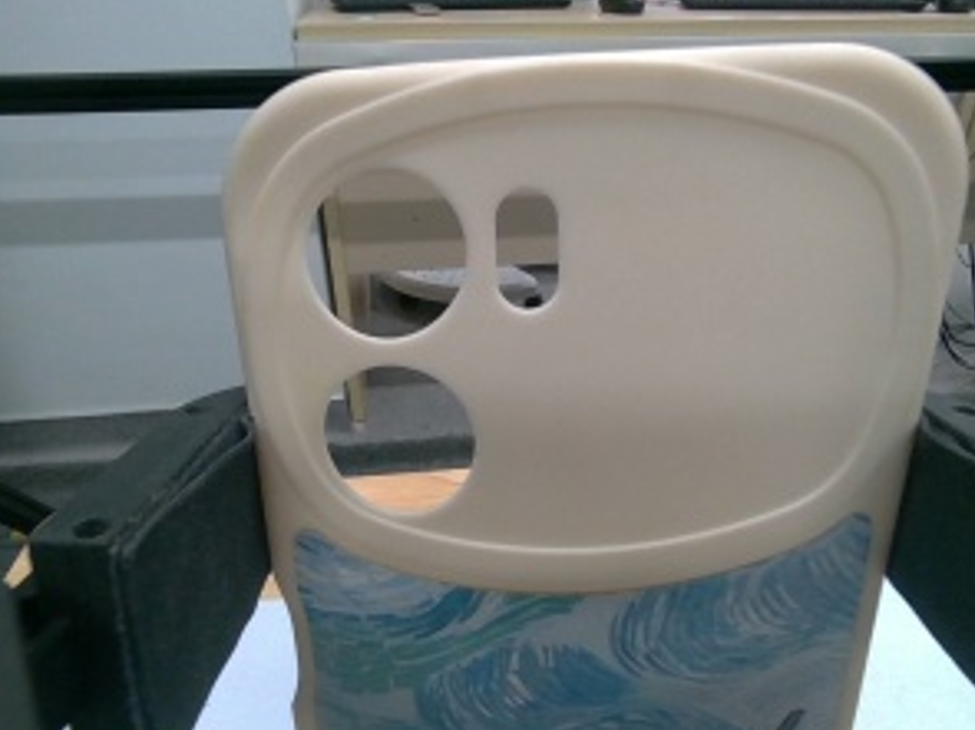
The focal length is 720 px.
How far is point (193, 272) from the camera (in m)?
1.244
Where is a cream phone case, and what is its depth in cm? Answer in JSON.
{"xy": [589, 394], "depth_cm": 7.6}
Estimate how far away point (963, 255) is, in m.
1.510
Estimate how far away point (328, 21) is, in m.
1.146
